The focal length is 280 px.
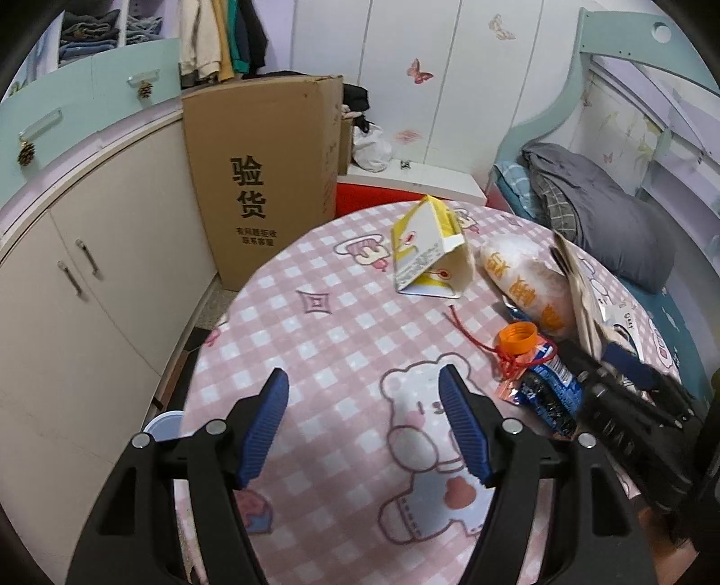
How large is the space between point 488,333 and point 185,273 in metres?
0.977

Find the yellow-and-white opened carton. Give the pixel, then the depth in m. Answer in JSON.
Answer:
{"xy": [428, 252], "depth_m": 0.206}

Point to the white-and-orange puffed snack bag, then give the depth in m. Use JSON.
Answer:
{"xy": [524, 284], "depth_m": 0.201}

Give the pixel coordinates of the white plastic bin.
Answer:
[164, 423]

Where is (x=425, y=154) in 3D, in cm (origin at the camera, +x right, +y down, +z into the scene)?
(33.1, -76.4, 127.4)

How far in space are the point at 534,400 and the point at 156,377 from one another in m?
0.995

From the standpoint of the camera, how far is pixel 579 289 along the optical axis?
13.6 cm

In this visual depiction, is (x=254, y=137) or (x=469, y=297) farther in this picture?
(x=254, y=137)

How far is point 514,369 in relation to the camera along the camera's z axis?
0.169 metres

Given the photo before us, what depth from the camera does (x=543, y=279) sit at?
191mm

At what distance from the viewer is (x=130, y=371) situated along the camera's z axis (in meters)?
0.580

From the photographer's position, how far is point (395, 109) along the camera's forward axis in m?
1.109

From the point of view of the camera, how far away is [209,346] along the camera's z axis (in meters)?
0.171

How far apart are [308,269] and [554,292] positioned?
0.205m

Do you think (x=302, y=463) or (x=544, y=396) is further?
(x=544, y=396)

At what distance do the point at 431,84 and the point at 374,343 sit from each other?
1361 mm

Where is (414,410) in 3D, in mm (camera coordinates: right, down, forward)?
(32, 67, 158)

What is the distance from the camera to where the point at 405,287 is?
22.6 centimetres

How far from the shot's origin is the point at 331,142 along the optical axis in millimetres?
772

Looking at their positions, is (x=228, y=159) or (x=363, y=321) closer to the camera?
(x=363, y=321)
